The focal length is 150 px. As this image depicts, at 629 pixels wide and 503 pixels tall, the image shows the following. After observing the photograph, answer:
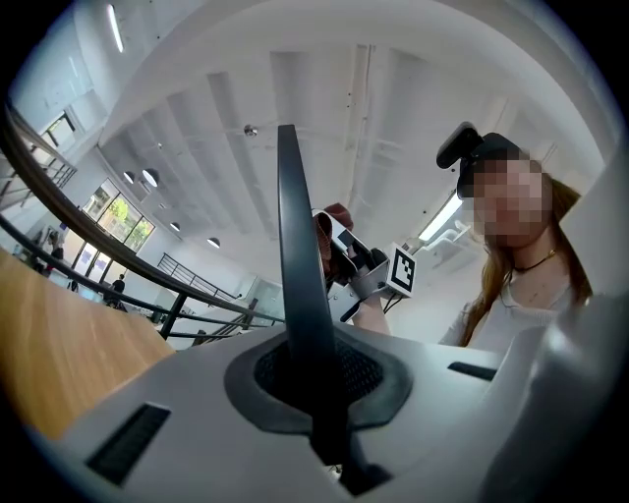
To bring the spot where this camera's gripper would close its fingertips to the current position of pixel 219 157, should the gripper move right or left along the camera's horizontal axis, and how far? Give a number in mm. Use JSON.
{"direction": "left", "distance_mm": 2396}

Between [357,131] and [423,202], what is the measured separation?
1.707m

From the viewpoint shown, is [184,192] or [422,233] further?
[184,192]

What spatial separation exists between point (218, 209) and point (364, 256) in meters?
6.112

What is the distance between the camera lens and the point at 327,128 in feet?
6.469

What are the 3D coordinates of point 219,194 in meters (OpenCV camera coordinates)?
(-3.088, -1.817, 4.271)

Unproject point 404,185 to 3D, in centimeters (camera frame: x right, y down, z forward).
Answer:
(157.6, -111.0, 223.0)

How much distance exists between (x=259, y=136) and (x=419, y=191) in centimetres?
315.6

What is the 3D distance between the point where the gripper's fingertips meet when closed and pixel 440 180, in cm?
292.0

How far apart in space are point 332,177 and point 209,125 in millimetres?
3067

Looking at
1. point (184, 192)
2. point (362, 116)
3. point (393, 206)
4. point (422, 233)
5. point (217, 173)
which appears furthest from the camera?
point (184, 192)

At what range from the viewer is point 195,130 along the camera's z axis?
2472 mm

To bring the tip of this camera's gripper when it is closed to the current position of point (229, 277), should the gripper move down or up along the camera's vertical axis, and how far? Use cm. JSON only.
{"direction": "down", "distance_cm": 117.9}

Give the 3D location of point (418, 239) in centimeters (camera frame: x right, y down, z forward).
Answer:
(183.4, -17.2, 229.2)

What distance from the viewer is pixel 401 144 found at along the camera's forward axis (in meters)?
1.735

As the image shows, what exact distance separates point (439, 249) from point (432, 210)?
2.452 ft

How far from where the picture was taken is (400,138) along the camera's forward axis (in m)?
1.660

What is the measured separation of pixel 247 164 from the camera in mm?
3135

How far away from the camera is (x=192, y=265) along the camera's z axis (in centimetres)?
541.0

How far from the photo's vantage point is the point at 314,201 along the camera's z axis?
3.496 m

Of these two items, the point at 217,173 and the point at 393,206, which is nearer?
the point at 393,206

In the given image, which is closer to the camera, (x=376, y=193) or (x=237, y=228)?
(x=376, y=193)

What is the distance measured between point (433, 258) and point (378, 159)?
2.193 meters

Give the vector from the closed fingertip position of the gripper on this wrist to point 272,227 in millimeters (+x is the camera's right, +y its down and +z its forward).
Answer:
(-1423, -807, 4928)

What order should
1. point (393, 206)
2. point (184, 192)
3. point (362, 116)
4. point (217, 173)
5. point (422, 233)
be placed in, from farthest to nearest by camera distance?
point (184, 192) → point (217, 173) → point (393, 206) → point (422, 233) → point (362, 116)

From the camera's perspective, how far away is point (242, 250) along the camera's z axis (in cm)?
607.8

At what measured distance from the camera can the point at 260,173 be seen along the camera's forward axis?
3280 mm
